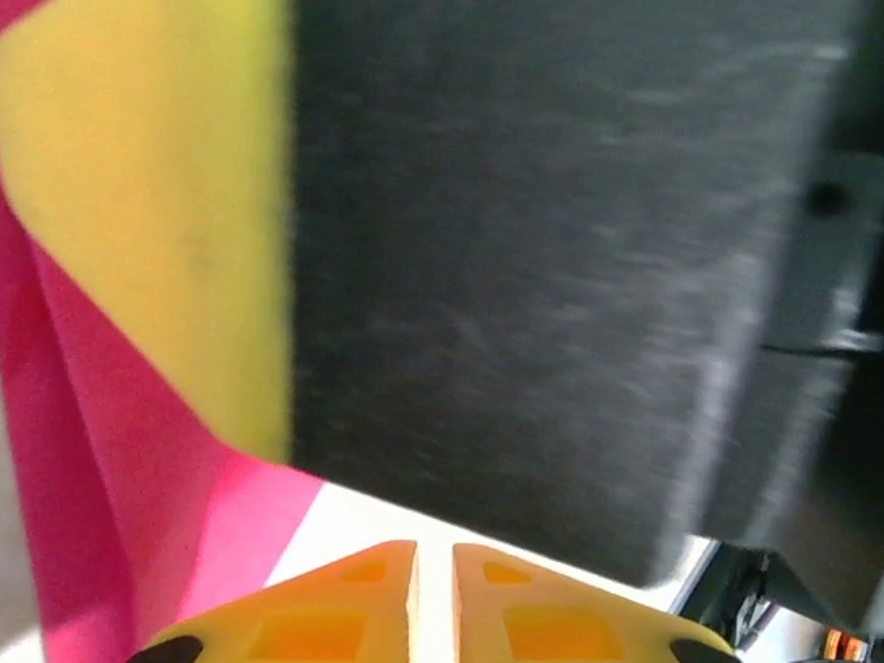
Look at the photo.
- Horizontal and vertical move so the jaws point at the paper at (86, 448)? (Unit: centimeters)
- 4.9cm left, 1.9cm up.
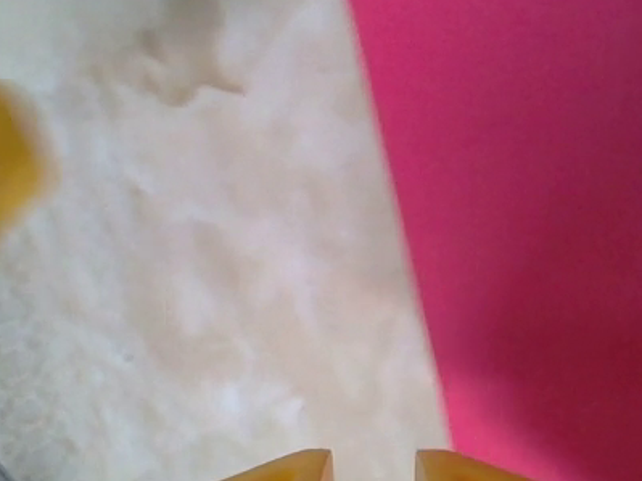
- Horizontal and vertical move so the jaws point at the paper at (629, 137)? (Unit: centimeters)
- 3.2cm right, 5.0cm up.
